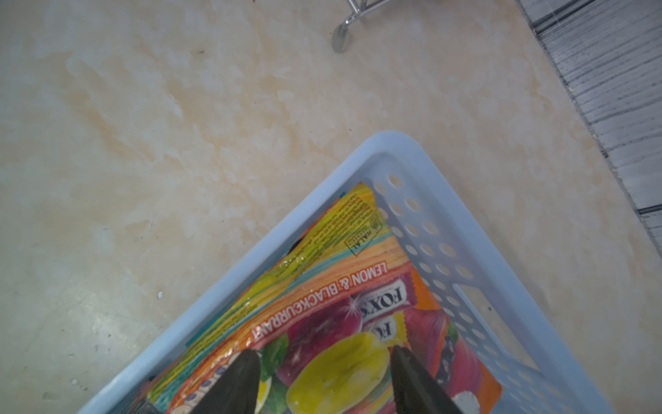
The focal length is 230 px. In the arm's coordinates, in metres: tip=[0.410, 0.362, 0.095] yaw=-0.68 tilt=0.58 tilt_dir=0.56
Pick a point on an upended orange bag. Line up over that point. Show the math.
Upended orange bag: at (343, 301)
Spot straight below the gripper: (325, 347)
Error right in the image: about 0.008 m
Error up in the image: about 0.018 m
Image right, in the arm's axes = (cos(yaw), sin(yaw)) = (cos(-0.68), sin(-0.68)) = (0.778, -0.629)
Image up, in the arm's axes = (-sin(yaw), cos(yaw)) = (0.629, 0.778)
Move = error right * image right + error up * image up = 0.008 * (0.778, -0.629) + 0.018 * (0.629, 0.778) = (0.018, 0.009) m
New position = tip + move = (0.410, 0.362) + (0.018, 0.009) = (0.428, 0.371) m
Length of the move = sqrt(0.018^2 + 0.009^2) = 0.02012 m
Already lined up (within 0.02 m)? 0.02012 >= 0.02, so no
